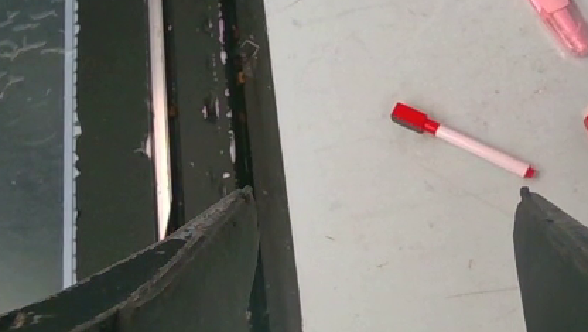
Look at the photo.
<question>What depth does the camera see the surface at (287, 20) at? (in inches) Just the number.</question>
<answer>18.7</answer>
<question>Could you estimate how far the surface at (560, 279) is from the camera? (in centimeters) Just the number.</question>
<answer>10.4</answer>
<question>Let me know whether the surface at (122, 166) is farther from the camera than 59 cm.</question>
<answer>No</answer>
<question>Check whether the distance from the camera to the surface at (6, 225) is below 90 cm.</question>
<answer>Yes</answer>
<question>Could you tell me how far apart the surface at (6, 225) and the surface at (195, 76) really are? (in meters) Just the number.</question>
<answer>0.171</answer>
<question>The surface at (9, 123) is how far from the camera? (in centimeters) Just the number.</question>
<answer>50.3</answer>
